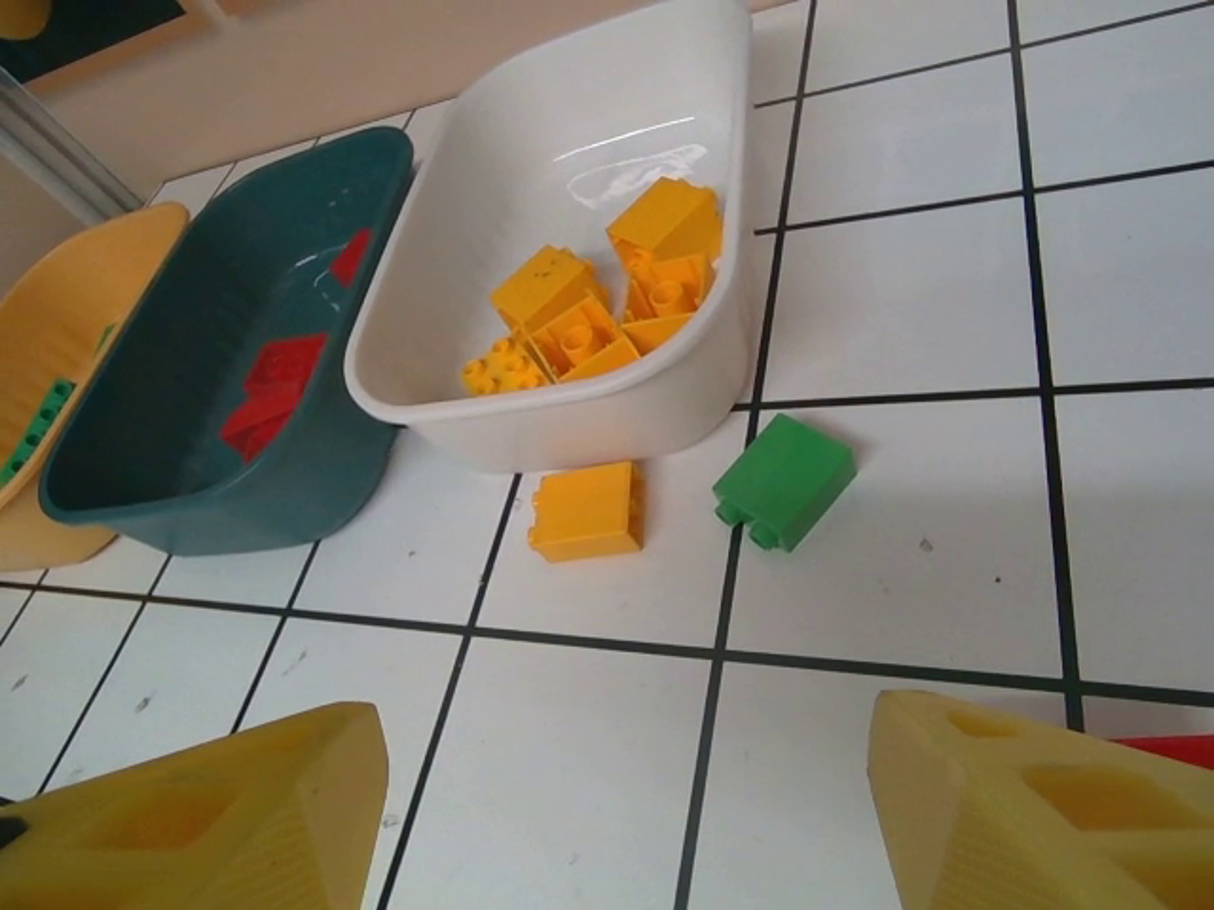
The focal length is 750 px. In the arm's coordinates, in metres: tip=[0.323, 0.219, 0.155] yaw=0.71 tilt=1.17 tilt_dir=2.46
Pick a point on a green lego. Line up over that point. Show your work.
Green lego: at (782, 478)
Going straight down, the gripper lands at: (828, 902)
Error right in the picture ≈ 0.011 m, after correcting for the viewing angle (in raw pixels, the point is left of the landing spot)
Error up in the picture ≈ 0.122 m
Picture right, in the arm's axes = (cos(yaw), sin(yaw)) = (cos(0.71), sin(0.71)) = (0.758, 0.652)
Picture up, in the arm's axes = (-sin(yaw), cos(yaw)) = (-0.652, 0.758)
Move = error right × picture right + error up × picture up = 0.011 × (0.758, 0.652) + 0.122 × (-0.652, 0.758) = (-0.071, 0.100) m
New position = tip + move = (0.323, 0.219) + (-0.071, 0.100) = (0.252, 0.319) m
Length of the move = √((-0.071)² + 0.100²) = 0.123 m
Lined up already (within 0.02 m)? 0.123 ≥ 0.02, so no
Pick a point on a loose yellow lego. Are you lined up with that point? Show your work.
Loose yellow lego: at (585, 510)
Going straight down, the gripper lands at: (828, 902)
Error right in the picture ≈ -0.061 m
Error up in the picture ≈ 0.128 m
Picture right, in the arm's axes = (cos(yaw), sin(yaw)) = (cos(0.71), sin(0.71)) = (0.758, 0.652)
Picture up, in the arm's axes = (-sin(yaw), cos(yaw)) = (-0.652, 0.758)
Move = error right × picture right + error up × picture up = -0.061 × (0.758, 0.652) + 0.128 × (-0.652, 0.758) = (-0.130, 0.057) m
New position = tip + move = (0.323, 0.219) + (-0.130, 0.057) = (0.193, 0.276) m
Length of the move = √((-0.130)² + 0.057²) = 0.142 m
Lined up (within 0.02 m)? 0.142 ≥ 0.02, so no
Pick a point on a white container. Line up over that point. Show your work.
White container: at (570, 427)
Going straight down, the gripper lands at: (828, 902)
Error right in the picture ≈ -0.055 m
Error up in the picture ≈ 0.145 m
Picture right, in the arm's axes = (cos(yaw), sin(yaw)) = (cos(0.71), sin(0.71)) = (0.758, 0.652)
Picture up, in the arm's axes = (-sin(yaw), cos(yaw)) = (-0.652, 0.758)
Move = error right × picture right + error up × picture up = -0.055 × (0.758, 0.652) + 0.145 × (-0.652, 0.758) = (-0.136, 0.074) m
New position = tip + move = (0.323, 0.219) + (-0.136, 0.074) = (0.187, 0.293) m
Length of the move = √((-0.136)² + 0.074²) = 0.155 m
Lined up already (within 0.02 m)? 0.155 ≥ 0.02, so no
